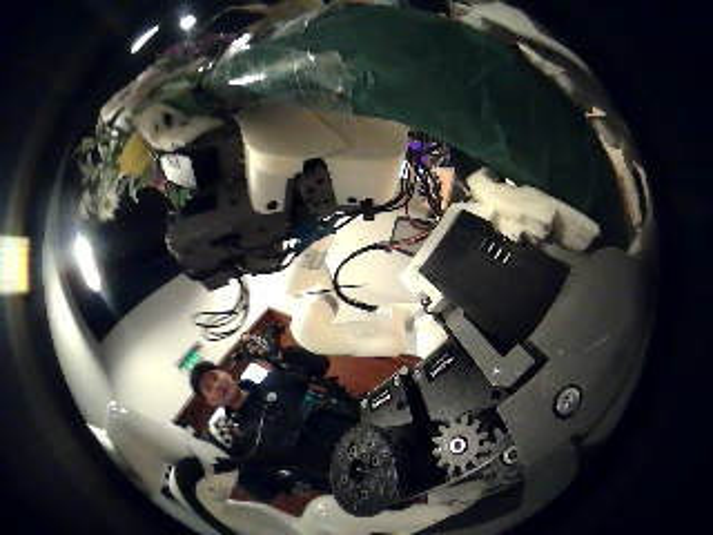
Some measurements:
The estimated depth of pixel (328, 304) from the camera is 42.7cm.
The estimated depth of pixel (259, 288) from the camera is 183.2cm.
The estimated depth of pixel (393, 237) from the camera is 202.0cm.
